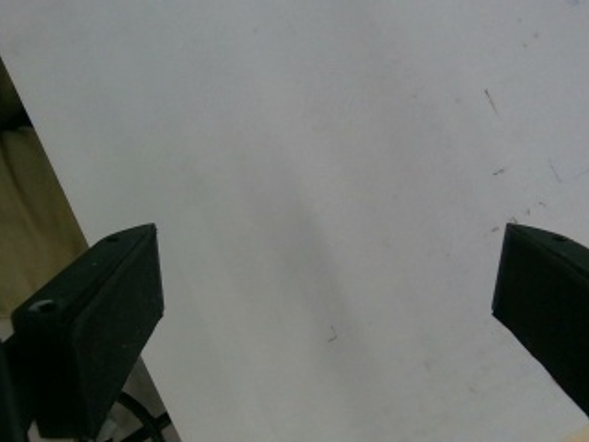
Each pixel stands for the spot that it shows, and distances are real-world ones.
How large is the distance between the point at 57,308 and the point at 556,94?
0.258 m

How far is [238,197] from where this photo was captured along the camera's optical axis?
223 millimetres

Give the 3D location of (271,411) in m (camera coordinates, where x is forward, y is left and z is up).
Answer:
(0.217, 0.013, -0.104)

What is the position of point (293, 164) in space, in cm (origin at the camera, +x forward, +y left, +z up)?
(22.3, 0.1, 3.1)

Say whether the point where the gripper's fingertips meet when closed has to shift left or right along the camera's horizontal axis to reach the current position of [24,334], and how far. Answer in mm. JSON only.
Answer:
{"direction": "left", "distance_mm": 48}

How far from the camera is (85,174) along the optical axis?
0.739 feet

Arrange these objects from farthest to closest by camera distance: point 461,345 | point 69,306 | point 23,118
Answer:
point 23,118
point 461,345
point 69,306

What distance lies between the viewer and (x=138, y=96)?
0.743 feet

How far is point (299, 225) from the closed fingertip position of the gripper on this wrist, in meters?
0.109

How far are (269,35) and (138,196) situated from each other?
117 mm

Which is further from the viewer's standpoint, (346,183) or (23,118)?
(23,118)

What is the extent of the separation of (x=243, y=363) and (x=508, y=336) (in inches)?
5.69

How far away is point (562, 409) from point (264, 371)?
161mm

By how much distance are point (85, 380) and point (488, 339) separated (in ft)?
0.691

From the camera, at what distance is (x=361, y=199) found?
0.726ft

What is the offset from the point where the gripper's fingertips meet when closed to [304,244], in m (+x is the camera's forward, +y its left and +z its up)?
(0.108, 0.002, -0.006)

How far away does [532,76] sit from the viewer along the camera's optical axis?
8.78 inches

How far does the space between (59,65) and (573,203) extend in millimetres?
300

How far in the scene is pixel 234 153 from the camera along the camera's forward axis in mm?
224

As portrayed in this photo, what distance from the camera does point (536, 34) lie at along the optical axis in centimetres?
22.4

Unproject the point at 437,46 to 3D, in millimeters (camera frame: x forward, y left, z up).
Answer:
(225, -80, 98)

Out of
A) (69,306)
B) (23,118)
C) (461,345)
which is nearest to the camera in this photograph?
(69,306)

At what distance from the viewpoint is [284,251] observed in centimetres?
22.1

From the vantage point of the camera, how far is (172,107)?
226 millimetres

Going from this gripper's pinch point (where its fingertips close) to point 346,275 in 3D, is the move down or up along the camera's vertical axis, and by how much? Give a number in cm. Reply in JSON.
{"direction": "down", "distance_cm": 2.3}

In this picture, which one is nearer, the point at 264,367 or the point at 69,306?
the point at 69,306

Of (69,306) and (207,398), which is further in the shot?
(207,398)
